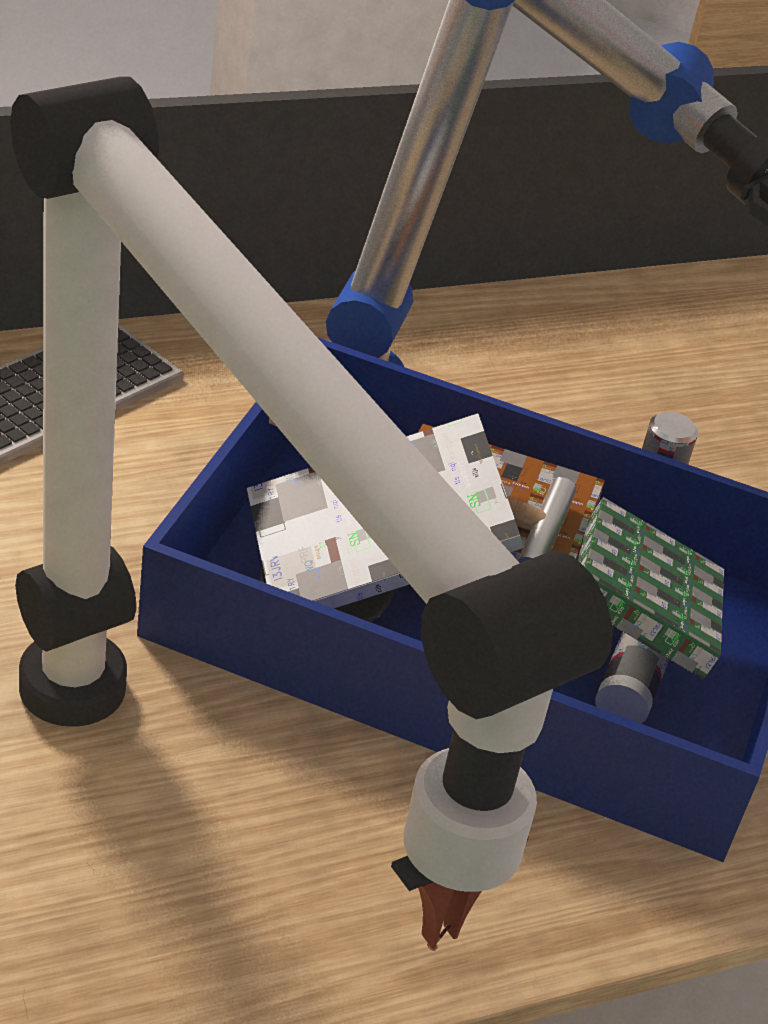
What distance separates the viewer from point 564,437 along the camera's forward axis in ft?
6.193

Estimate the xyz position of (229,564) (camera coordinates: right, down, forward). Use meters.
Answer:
(-0.160, 0.054, 1.819)

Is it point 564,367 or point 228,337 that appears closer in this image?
point 228,337

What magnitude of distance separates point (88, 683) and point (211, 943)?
28.4 centimetres

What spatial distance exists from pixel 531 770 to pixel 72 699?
42.8 cm

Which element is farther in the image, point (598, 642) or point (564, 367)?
point (564, 367)

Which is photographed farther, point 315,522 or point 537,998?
point 315,522

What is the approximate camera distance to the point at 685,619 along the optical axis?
1621 millimetres

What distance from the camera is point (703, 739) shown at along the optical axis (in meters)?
1.725

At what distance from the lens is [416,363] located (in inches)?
84.21

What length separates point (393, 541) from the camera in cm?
104.9

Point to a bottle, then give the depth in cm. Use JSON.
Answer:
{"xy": [631, 680], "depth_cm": 169.7}

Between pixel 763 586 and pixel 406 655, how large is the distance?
1.623 ft

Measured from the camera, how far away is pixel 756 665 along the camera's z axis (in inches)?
71.47

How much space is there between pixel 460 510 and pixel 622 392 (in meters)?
1.145

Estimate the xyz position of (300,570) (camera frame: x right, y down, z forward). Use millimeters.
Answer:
(-82, 57, 1724)

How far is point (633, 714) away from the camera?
170.8cm

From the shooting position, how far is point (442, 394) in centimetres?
191.3
